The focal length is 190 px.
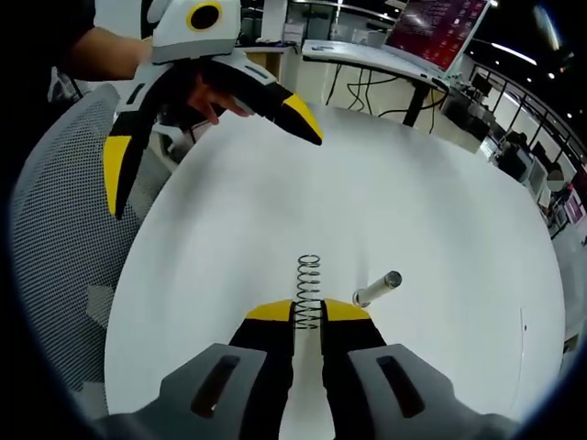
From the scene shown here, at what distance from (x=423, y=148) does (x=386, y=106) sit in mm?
3070

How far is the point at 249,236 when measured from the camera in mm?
180

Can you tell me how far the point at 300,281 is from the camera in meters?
0.159

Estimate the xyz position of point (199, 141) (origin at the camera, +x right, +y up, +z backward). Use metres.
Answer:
(-0.167, 0.121, -0.268)

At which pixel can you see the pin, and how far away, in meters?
(378, 289), 0.116 meters

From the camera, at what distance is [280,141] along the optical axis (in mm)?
280

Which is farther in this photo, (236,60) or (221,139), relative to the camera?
(221,139)

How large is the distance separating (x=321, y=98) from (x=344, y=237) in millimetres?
2699

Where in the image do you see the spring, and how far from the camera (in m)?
(309, 273), 0.163 m

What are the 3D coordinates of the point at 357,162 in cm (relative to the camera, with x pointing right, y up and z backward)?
(8.0, 7.7, -26.7)

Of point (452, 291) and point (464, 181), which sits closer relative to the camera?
point (452, 291)

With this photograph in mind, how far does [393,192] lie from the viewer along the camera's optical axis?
23.9cm

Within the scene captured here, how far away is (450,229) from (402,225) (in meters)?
0.089

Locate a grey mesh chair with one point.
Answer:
(64, 230)

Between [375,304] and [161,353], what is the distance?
0.195 meters

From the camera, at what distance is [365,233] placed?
7.71 inches

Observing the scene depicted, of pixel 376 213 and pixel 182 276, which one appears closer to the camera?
pixel 182 276

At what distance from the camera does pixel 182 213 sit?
186 mm

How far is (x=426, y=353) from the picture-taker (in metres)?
0.120

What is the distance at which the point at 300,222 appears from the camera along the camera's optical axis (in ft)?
0.643
